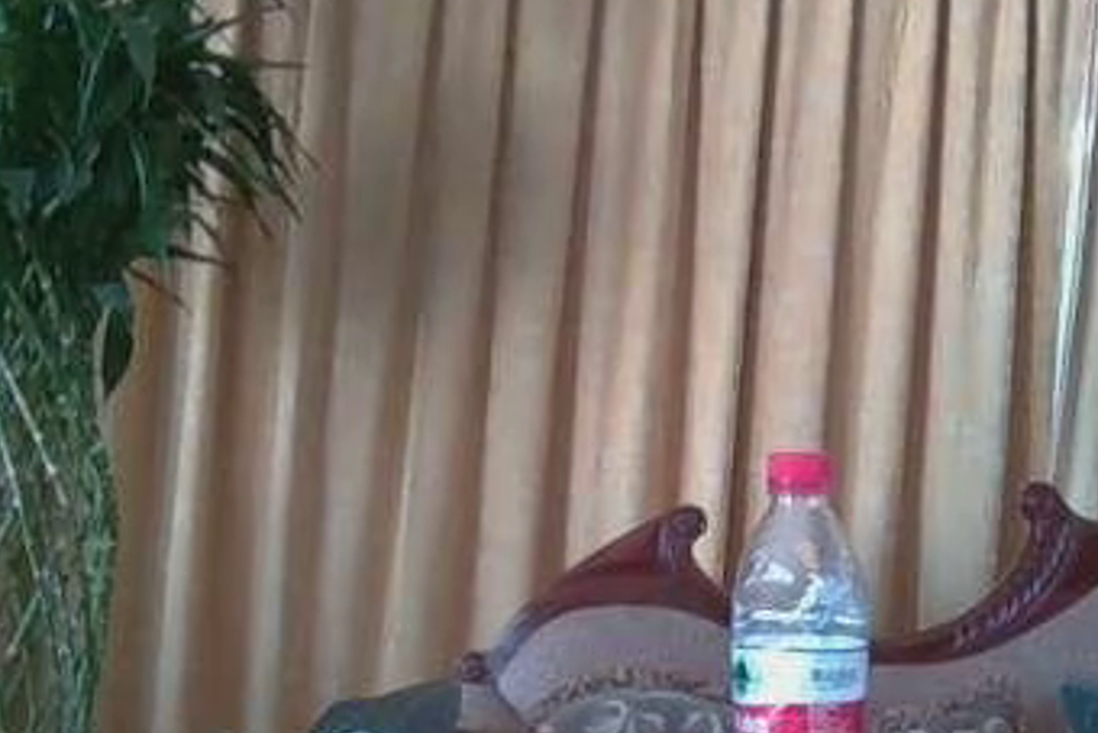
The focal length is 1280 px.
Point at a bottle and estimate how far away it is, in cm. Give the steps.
Pixel: (796, 624)
Endpoints: (731, 631), (870, 631)
Apparent size = 870 - 731 = 139 px
Real size: about 6.5 cm
Distance from the camera = focal length * real size / apparent size = 1280 * 6.5 / 139 = 59.9 cm
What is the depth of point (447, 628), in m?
2.604
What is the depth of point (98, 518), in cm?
196.4
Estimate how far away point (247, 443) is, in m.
2.597
